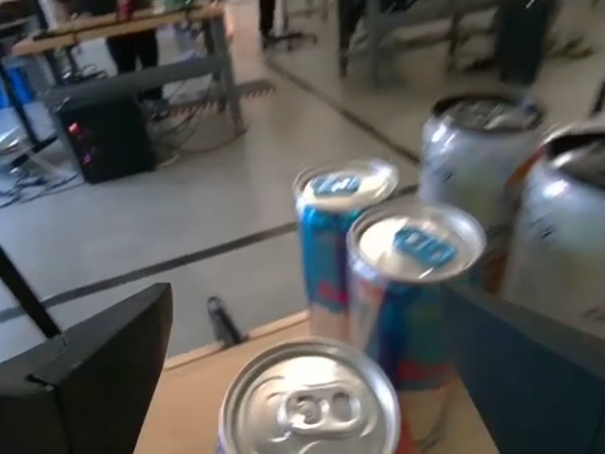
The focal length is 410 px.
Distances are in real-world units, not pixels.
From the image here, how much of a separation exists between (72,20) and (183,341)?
79.51 inches

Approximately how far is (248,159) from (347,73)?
1794mm

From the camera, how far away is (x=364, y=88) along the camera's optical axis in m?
3.519

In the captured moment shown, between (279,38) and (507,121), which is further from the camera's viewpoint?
(279,38)

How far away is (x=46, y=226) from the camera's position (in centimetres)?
222.5

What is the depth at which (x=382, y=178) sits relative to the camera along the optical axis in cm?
21.2

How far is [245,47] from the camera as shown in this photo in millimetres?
5206

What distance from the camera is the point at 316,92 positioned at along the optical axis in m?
3.597

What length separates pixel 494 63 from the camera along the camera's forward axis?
12.019 feet

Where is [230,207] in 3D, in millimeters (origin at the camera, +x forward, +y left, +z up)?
(2199, 397, 105)

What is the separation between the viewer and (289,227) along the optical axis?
6.568ft

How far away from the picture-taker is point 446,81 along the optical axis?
3462 millimetres

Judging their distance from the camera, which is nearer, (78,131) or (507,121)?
(507,121)

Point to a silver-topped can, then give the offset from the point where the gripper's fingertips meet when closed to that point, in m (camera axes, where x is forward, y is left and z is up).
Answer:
[306, 402], offset (0.023, 0.000, -0.037)

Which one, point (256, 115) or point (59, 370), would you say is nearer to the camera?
point (59, 370)

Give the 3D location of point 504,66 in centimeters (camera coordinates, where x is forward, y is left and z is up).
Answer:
(327.9, -155.8, 124.3)

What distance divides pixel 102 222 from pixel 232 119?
53.31 inches

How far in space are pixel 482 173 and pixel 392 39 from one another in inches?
158.99
